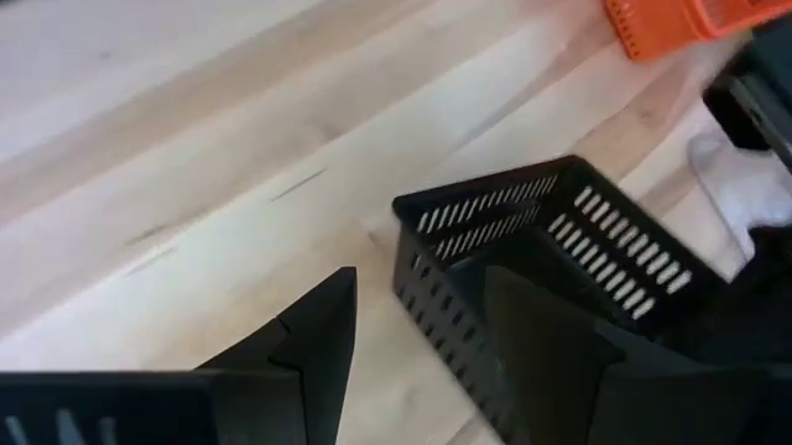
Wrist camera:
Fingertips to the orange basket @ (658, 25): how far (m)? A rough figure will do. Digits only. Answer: 0.31
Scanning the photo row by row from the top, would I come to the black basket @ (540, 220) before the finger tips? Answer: yes
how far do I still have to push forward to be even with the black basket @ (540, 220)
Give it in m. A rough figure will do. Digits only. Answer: 0.15
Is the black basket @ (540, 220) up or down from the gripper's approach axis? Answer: down
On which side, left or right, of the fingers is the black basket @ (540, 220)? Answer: right
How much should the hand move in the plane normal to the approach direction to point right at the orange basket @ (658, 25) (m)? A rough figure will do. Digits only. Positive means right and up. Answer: [0.18, 0.09]
